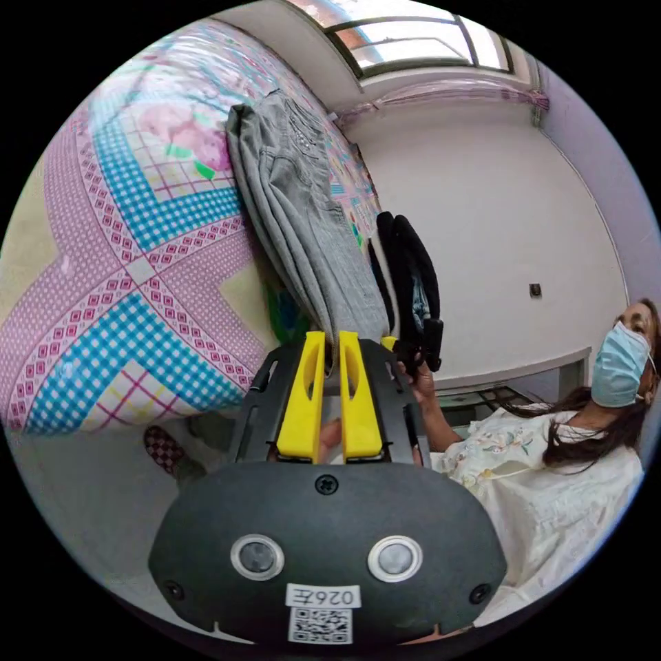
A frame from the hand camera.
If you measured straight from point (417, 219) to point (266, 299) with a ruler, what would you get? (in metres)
1.236m
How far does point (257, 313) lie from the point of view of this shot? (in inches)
8.0in
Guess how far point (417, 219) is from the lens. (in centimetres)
103.2cm
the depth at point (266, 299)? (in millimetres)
215mm
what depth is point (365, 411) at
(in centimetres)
7.6cm
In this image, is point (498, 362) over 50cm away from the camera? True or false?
True
